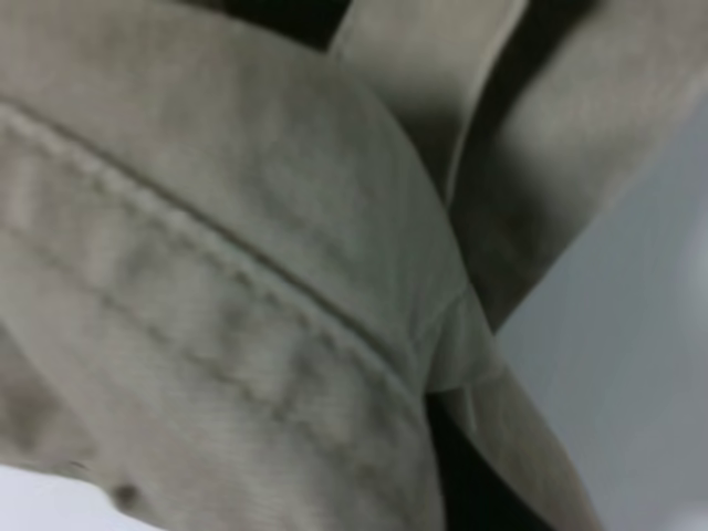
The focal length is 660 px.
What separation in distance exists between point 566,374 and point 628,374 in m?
0.019

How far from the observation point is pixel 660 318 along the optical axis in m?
0.205

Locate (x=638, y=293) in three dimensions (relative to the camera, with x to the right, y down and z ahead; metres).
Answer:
(0.087, 0.007, 0.204)

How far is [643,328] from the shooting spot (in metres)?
0.207

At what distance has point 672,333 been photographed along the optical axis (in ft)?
0.677

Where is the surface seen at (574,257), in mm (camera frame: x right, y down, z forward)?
(68, -4, 204)

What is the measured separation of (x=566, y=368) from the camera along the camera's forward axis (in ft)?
0.701

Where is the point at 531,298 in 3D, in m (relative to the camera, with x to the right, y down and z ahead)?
(0.056, 0.009, 0.209)

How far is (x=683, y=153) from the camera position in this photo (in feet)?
0.629

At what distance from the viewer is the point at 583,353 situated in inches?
8.32

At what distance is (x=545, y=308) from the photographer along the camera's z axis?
8.23 inches

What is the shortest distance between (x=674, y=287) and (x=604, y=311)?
0.069ft

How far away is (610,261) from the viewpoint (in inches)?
7.98

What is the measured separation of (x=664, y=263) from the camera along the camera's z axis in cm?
20.1
